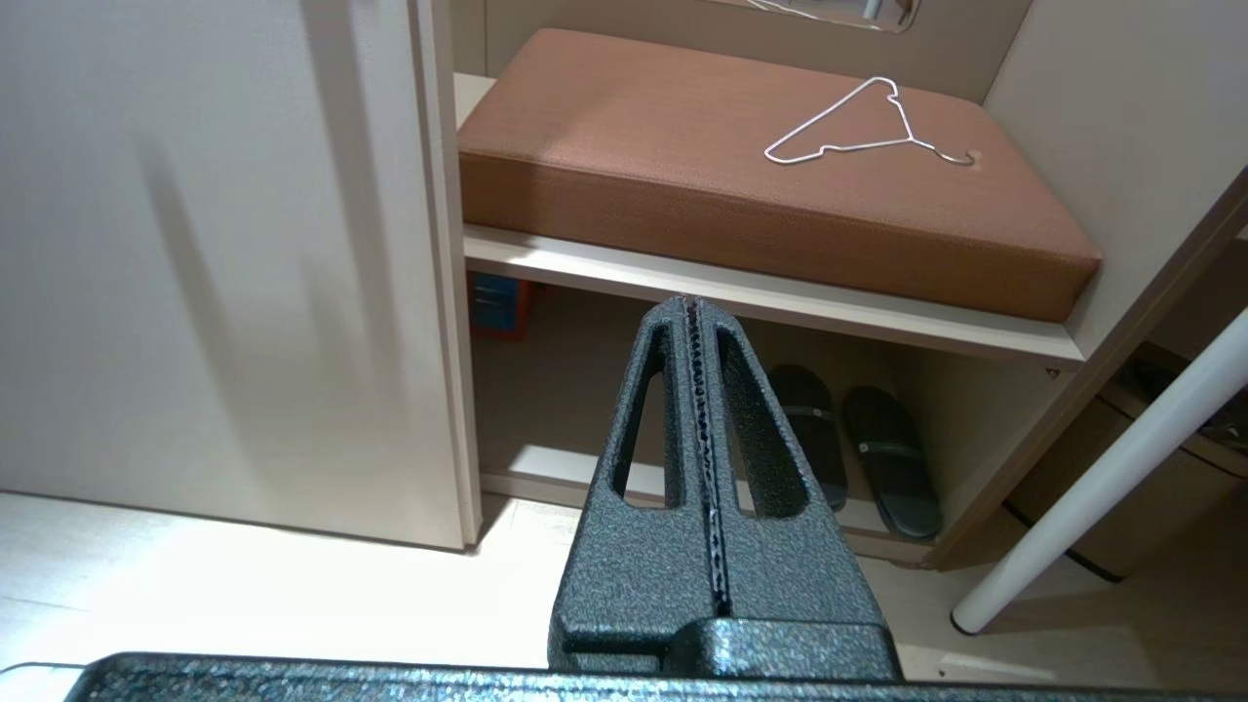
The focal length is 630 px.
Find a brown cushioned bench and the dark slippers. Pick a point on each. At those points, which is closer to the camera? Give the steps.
Brown cushioned bench: pixel (742, 184), depth ~ 64.0 cm
Dark slippers: pixel (892, 458), depth ~ 93.8 cm
Compare the depths: 64.0 < 93.8
Answer: brown cushioned bench
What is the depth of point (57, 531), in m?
0.820
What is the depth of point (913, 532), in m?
0.869
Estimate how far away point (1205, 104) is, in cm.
54.1
